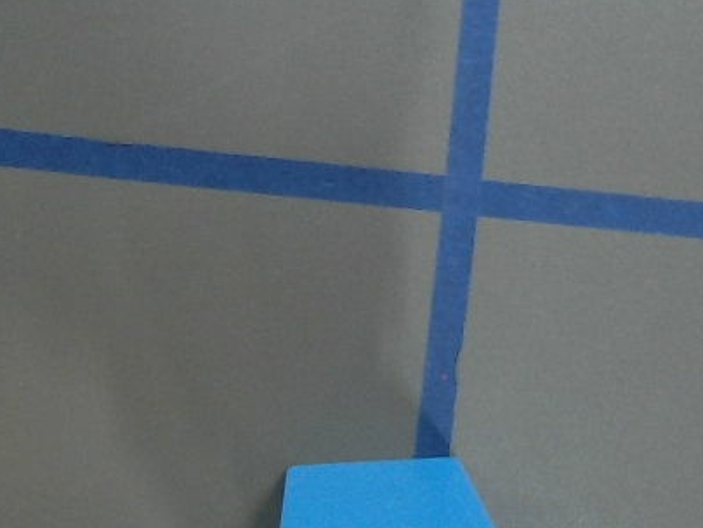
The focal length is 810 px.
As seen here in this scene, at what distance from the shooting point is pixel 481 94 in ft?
0.711

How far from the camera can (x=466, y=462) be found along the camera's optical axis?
22.7cm

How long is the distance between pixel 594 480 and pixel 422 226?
87mm

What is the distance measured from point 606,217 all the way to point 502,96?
0.044m

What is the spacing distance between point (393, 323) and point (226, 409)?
2.02 inches

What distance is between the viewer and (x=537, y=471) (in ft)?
0.748

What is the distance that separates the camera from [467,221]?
0.721 feet

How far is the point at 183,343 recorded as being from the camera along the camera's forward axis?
0.717ft

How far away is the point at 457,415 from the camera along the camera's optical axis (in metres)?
0.225

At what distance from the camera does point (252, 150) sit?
0.704ft

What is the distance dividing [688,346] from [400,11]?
12.2 cm

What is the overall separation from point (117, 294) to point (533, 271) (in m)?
0.114

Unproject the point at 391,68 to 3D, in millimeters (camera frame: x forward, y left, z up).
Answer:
(214, -11, 52)

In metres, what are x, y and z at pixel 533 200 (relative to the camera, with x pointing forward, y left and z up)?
(0.220, -0.050, 0.017)

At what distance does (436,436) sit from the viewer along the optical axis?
225 mm

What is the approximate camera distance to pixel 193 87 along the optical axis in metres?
0.212

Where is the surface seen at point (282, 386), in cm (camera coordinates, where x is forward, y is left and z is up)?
(22.1, 1.9, -3.4)

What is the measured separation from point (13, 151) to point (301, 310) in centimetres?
8.7
